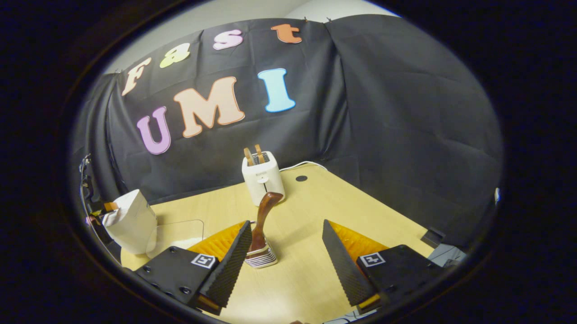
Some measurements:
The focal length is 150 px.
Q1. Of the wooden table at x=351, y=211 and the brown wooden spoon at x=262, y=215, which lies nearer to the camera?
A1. brown wooden spoon

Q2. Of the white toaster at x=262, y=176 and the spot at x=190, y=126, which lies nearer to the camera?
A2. white toaster at x=262, y=176

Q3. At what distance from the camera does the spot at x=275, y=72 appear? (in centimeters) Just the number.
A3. 68.7

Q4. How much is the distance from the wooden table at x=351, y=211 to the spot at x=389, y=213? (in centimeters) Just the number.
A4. 12.8

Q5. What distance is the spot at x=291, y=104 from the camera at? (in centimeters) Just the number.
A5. 76.1

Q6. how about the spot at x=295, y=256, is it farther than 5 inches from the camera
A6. yes

